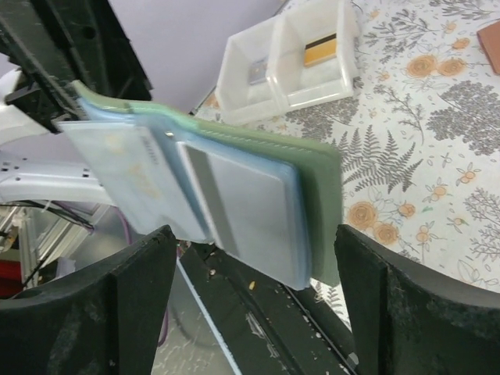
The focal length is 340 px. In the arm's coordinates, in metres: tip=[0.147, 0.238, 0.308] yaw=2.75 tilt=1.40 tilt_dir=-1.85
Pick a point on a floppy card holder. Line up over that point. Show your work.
Floppy card holder: at (321, 180)
Going straight down, the gripper lands at: (266, 238)
Offset right in the image ≈ 0.037 m
Offset up in the image ≈ 0.010 m
Image right, in the arm's axes = (cos(yaw), sin(yaw)) = (cos(2.75), sin(2.75)) = (-0.924, 0.382)
Image up, in the arm's axes = (-sin(yaw), cos(yaw)) = (-0.382, -0.924)
Move = offset right × image right + offset up × image up = 0.037 × (-0.924, 0.382) + 0.010 × (-0.382, -0.924) = (-0.038, 0.005) m
Goal = tip + move = (0.147, 0.238) + (-0.038, 0.005) = (0.109, 0.243) m
Length of the move = √((-0.038)² + 0.005²) = 0.038 m
Lined up already (within 0.02 m)? 0.038 ≥ 0.02, so no
